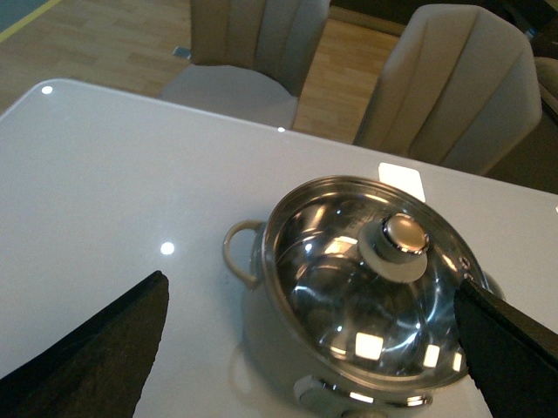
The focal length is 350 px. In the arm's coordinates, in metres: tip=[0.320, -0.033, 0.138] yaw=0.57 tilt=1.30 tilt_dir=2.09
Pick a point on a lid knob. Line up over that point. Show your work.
Lid knob: pixel (397, 245)
Going straight down, the gripper lands: below the picture
Gap right in the picture ~ 0.126 m
Gap up in the picture ~ 0.137 m
Picture right, in the arm's axes = (cos(yaw), sin(yaw)) = (cos(0.57), sin(0.57)) = (0.842, 0.540)
Picture up, in the arm's axes = (-sin(yaw), cos(yaw)) = (-0.540, 0.842)
Move = gap right * picture right + gap up * picture up = 0.126 * (0.842, 0.540) + 0.137 * (-0.540, 0.842) = (0.032, 0.183) m
Goal = tip + move = (0.320, -0.033) + (0.032, 0.183) = (0.352, 0.150) m
Length of the move = sqrt(0.032**2 + 0.183**2) = 0.186 m
Lined up before moving (within 0.02 m)? 0.186 >= 0.02, so no
